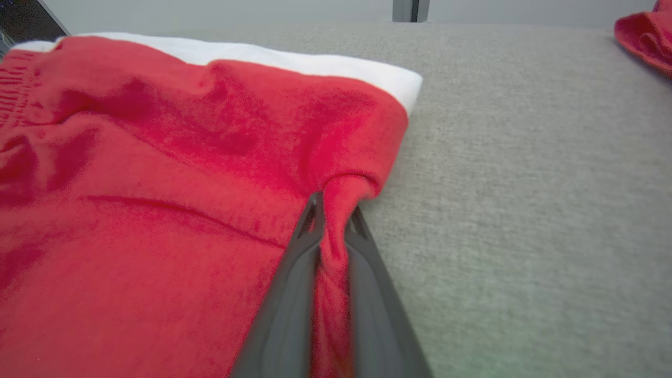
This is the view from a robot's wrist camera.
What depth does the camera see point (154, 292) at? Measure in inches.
3.4 in or so.

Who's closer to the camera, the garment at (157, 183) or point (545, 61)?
The garment at (157, 183) is the nearer one.

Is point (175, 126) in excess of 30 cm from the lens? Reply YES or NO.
NO

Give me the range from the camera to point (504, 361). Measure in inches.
That's 2.8 in.

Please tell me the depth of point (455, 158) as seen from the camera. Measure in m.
Estimated at 0.115 m.

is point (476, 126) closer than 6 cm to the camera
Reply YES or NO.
NO

